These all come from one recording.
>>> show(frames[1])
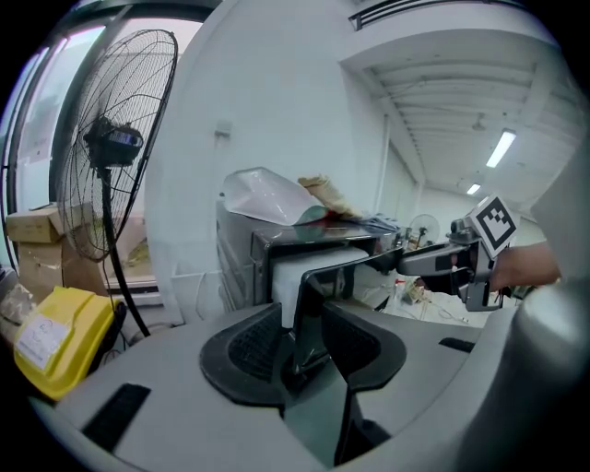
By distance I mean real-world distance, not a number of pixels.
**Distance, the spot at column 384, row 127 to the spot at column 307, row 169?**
178.0 centimeters

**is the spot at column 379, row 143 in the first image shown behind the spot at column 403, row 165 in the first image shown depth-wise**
Nope

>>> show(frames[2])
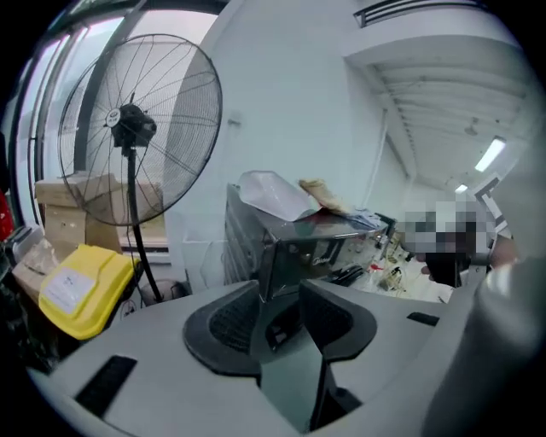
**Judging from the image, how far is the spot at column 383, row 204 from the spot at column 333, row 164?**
231.2 centimeters

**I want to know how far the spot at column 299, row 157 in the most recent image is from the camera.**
99.5 centimeters

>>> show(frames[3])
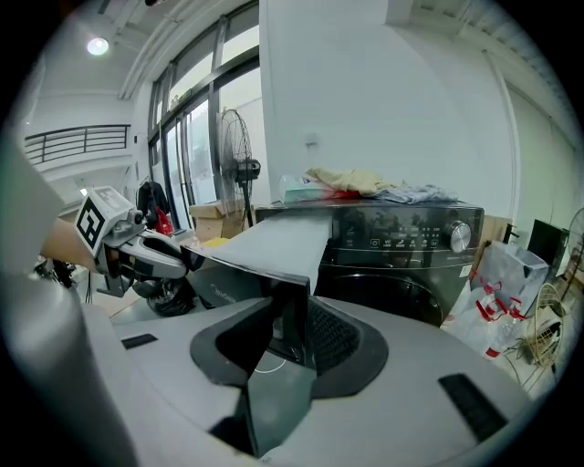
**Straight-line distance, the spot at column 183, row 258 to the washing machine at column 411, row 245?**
41.9 centimeters

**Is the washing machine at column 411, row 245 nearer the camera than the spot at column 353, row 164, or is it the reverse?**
The washing machine at column 411, row 245

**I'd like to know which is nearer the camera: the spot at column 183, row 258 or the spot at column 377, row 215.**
The spot at column 183, row 258

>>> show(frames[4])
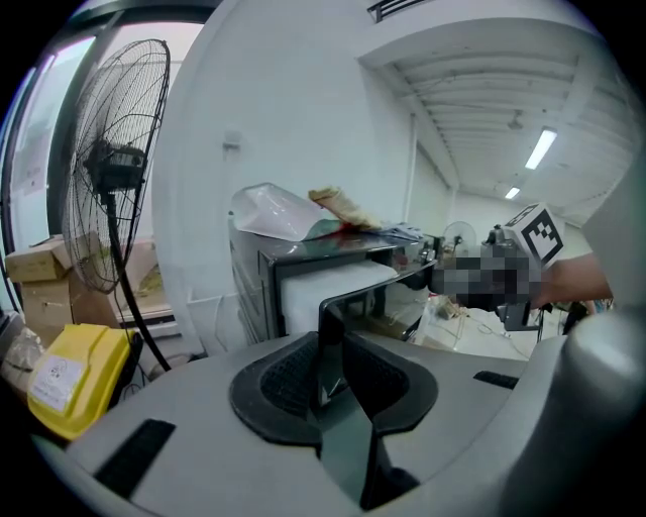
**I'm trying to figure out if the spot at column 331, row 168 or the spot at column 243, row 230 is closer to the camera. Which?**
The spot at column 243, row 230

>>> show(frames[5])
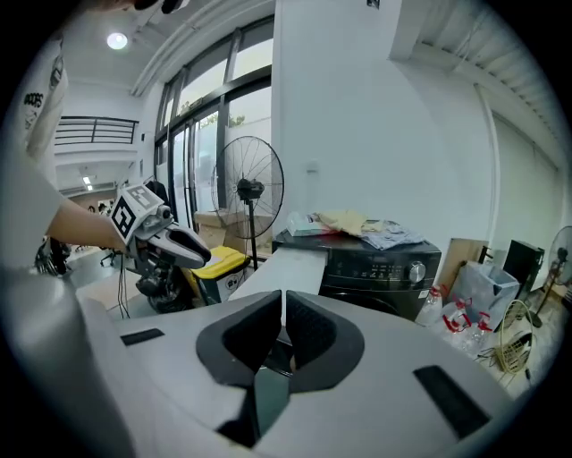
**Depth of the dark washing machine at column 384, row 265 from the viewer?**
35.5 centimeters

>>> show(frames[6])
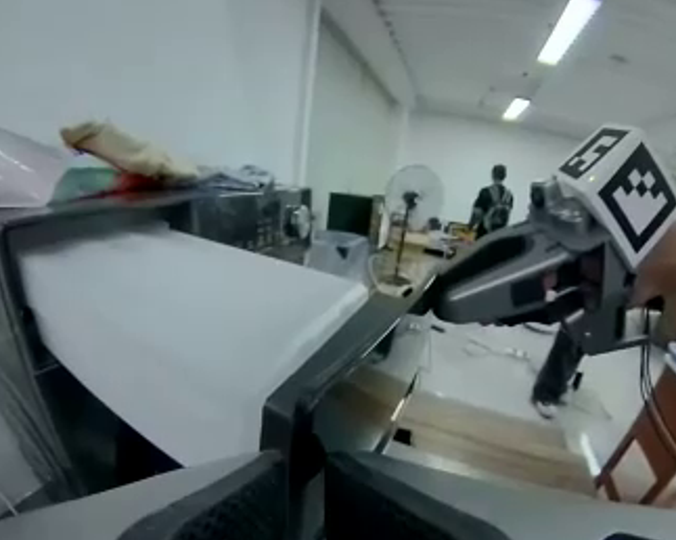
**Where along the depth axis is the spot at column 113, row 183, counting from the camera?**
34.7 centimeters

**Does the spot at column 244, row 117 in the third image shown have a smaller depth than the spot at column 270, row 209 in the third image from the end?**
Nope

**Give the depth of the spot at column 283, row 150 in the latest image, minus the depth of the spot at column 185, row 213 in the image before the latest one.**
-32.6 centimeters

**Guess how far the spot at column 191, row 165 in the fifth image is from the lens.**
200.2 centimeters

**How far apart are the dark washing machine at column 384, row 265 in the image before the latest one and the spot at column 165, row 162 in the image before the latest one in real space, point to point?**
389.0 centimeters

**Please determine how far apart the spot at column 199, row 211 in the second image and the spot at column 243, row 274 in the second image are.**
64.9 centimeters

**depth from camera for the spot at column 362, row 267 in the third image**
29.0 centimeters

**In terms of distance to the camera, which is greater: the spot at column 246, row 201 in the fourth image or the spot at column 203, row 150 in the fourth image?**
The spot at column 203, row 150 in the fourth image

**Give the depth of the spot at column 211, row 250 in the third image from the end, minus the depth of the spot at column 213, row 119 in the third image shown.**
-75.1 centimeters

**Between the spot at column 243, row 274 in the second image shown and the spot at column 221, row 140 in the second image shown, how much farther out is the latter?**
35.9 centimeters

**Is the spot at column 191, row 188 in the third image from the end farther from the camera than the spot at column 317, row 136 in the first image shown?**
Nope

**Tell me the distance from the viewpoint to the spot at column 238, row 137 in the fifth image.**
162.3 centimeters

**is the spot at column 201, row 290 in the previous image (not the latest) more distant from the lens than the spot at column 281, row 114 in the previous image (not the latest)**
Nope

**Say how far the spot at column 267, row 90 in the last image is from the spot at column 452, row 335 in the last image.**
238.4 centimeters

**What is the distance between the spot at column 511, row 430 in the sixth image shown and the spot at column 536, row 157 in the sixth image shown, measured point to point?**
487.1 centimeters

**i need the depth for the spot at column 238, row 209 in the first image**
23.4 centimeters

